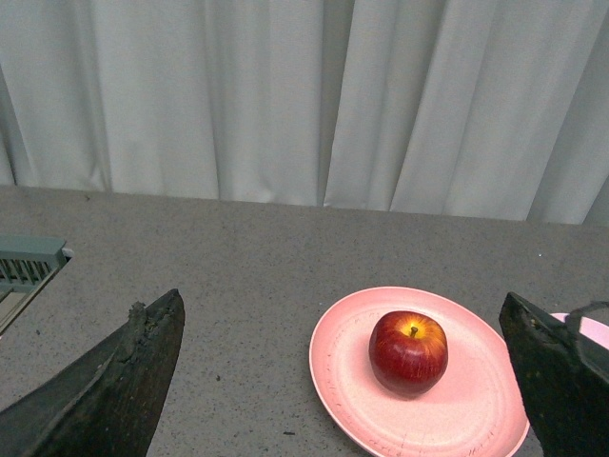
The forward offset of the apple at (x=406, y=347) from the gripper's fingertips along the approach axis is 17.8 cm.
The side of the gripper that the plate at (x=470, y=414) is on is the right.
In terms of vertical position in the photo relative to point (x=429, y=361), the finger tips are further up.
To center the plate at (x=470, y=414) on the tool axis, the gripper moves 15.7 cm to the right and 27.7 cm down.
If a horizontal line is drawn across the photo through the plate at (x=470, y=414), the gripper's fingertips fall above it.
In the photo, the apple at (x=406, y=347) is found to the right of the gripper.
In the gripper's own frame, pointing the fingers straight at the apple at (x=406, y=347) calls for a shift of 8.8 cm to the right and 20.6 cm down.
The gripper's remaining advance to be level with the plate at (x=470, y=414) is 15.7 cm.
